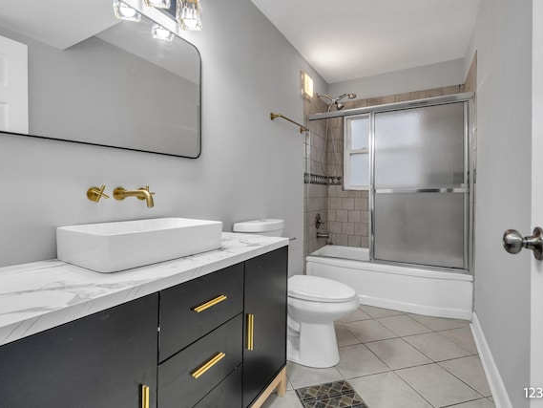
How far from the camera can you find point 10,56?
958 millimetres

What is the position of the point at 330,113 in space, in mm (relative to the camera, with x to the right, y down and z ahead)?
(637, -976, 3148)

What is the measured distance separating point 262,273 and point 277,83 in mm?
1807

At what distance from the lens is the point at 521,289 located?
1.20 meters

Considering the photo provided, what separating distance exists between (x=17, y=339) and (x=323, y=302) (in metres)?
1.47

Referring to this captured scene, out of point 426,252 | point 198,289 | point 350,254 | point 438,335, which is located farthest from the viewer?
point 350,254

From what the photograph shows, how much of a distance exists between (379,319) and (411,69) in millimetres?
2712

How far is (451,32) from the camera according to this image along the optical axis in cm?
259

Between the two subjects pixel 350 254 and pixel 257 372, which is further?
pixel 350 254

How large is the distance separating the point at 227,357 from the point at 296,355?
3.05 ft

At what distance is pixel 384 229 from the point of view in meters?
2.95

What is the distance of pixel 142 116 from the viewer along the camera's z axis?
1375 millimetres

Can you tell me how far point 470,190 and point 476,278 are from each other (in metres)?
0.74

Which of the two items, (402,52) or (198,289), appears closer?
(198,289)

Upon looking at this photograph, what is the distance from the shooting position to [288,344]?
2.00 meters

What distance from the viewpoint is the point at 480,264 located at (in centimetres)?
219

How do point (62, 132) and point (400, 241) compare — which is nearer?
point (62, 132)

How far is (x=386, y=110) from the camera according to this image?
2.88 metres

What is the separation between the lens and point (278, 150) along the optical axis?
2543 millimetres

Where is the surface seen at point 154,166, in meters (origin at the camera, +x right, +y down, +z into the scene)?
(-0.58, -0.18, 1.44)

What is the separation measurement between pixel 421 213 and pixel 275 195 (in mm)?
1427

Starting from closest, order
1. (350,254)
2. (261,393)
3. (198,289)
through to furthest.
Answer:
1. (198,289)
2. (261,393)
3. (350,254)

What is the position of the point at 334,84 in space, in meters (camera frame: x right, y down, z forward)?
(0.81, -1.53, 3.76)
